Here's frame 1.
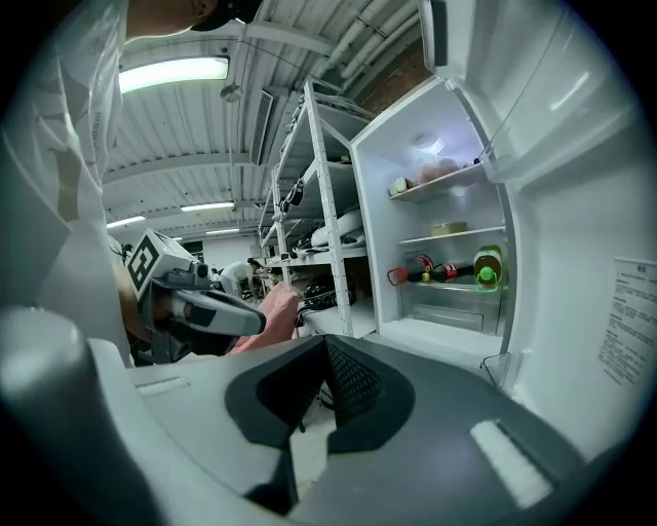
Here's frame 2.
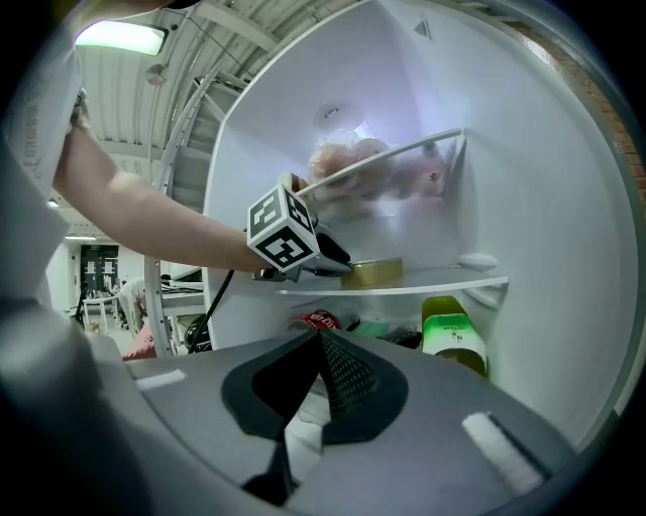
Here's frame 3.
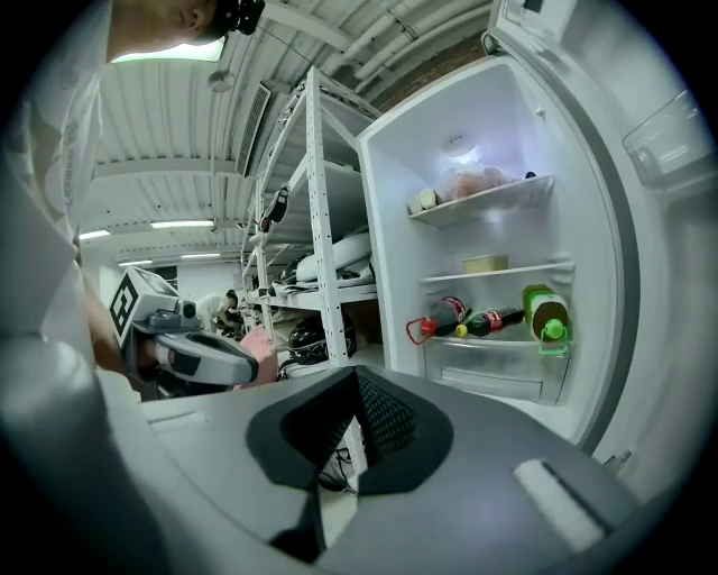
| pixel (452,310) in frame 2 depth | 0.23 m |
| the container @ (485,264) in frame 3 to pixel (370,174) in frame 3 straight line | 0.41 m |
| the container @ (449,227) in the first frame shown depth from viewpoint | 0.50 m |
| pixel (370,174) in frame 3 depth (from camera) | 0.41 m |
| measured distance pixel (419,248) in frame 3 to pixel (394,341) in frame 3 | 0.30 m |
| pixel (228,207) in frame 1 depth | 3.19 m |
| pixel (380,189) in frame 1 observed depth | 0.61 m |
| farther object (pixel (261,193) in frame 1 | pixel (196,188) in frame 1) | pixel (261,193) in frame 1 |
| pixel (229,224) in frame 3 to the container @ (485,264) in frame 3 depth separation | 2.59 m |
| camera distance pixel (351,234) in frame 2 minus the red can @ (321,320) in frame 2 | 0.20 m |
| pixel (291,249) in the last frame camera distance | 1.34 m |
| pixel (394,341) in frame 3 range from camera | 0.41 m |
